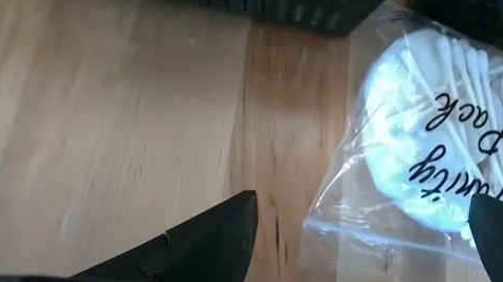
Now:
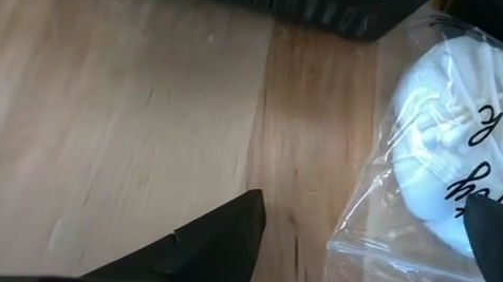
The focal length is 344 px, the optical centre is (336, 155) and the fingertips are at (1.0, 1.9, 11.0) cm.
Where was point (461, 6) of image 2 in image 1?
[423, 0]
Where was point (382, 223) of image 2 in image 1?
[353, 202]
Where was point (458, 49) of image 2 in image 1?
[418, 42]
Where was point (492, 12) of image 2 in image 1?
[452, 5]
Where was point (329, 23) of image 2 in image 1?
[300, 23]
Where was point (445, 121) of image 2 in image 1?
[405, 110]
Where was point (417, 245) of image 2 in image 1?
[386, 221]
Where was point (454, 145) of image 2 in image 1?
[415, 130]
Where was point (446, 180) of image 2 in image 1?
[408, 162]
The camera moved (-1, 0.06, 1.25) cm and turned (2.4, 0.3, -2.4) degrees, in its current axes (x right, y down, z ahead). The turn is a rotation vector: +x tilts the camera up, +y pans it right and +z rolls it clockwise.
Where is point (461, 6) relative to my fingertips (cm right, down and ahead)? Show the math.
Match in image 1: (423, 0)
Lens distortion: small
Without the rotation = (423, 0) rotated by (-2.4, -0.3, 2.4) degrees = (426, 21)
Shift in x = 426 - 461 = -35 px
Pixels from centre = 426 - 336 = 90 px
Depth = (focal length · move right - pixels from centre · move ahead) / shift = (344 · (-1) - 90 · 1.25) / (-35) = (-344 - 112.5) / (-35) = -456.5 / (-35) = 13.0 cm
Right of the camera = (x - centre x) · depth / focal length = (461 - 336) · 13.0 / 344 = 4.7 cm
Down from the camera = (y - centre y) · depth / focal length = (6 - 155) · 13.0 / 344 = -5.6 cm
From the fingertips = (right, down, depth) - fingertips = (4.7, -5.6, 13.0) - (1.0, 1.9, 11.0) = (3.7, -7.5, 2.0) cm
Between the fingers? no
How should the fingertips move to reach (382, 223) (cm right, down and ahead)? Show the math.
Match in image 1: (353, 202)
Lens distortion: small
Without the rotation = (353, 202) rotated by (-2.4, -0.3, 2.4) degrees = (349, 217)
Shift in x = 349 - 382 = -33 px
Pixels from centre = 349 - 336 = 13 px
Depth = (focal length · move right - pixels from centre · move ahead) / shift = (344 · (-1) - 13 · 1.25) / (-33) = (-344 - 16.25) / (-33) = -360.25 / (-33) = 10.9 cm
Right of the camera = (x - centre x) · depth / focal length = (382 - 336) · 10.9 / 344 = 1.5 cm
Down from the camera = (y - centre y) · depth / focal length = (223 - 155) · 10.9 / 344 = 2.2 cm
From the fingertips = (right, down, depth) - fingertips = (1.5, 2.2, 10.9) - (1.0, 1.9, 11.0) = (0.5, 0.3, -0.1) cm
Between the fingers? yes
